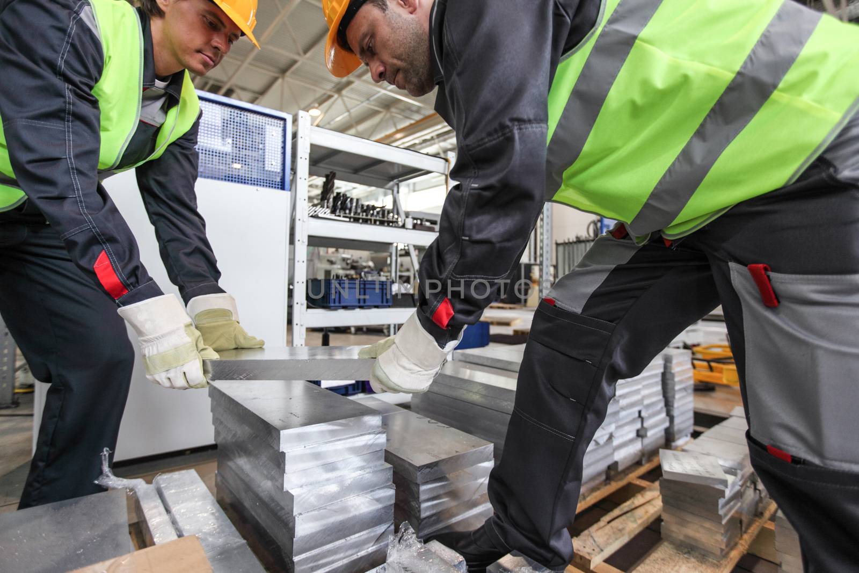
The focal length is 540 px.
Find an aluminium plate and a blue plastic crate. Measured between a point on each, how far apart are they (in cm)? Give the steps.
Aluminium plate: at (290, 363), depth: about 128.1 cm
Blue plastic crate: at (348, 293), depth: about 239.3 cm
Difference across the image: about 15.6 cm
Depth difference = 239.3 - 128.1 = 111.2 cm
Straight-line distance = sqrt(difference across the image^2 + depth difference^2) = sqrt(15.6^2 + 111.2^2) = 112.3 cm
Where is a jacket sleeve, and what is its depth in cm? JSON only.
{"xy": [180, 216], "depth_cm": 159.5}
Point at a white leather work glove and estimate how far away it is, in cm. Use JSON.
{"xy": [406, 359], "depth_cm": 113.6}
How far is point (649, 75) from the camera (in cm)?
91.9
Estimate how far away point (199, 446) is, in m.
2.050
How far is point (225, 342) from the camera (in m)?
1.511
